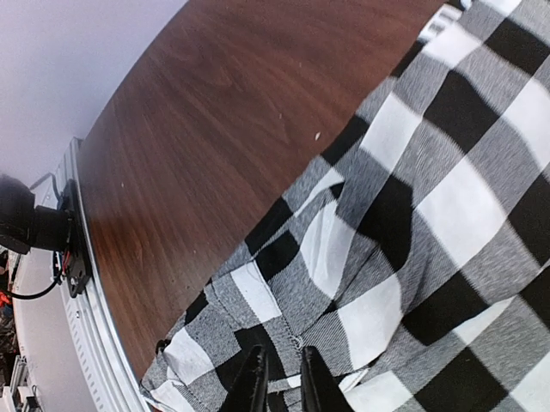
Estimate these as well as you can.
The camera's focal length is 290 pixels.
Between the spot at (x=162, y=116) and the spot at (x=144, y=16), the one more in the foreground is the spot at (x=162, y=116).
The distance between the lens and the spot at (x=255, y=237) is 20 cm.
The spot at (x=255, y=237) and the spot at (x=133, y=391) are 23 cm apart.
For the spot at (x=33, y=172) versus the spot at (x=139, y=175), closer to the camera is the spot at (x=139, y=175).
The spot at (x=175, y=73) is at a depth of 32 cm.
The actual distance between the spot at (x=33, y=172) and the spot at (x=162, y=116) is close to 41 cm.
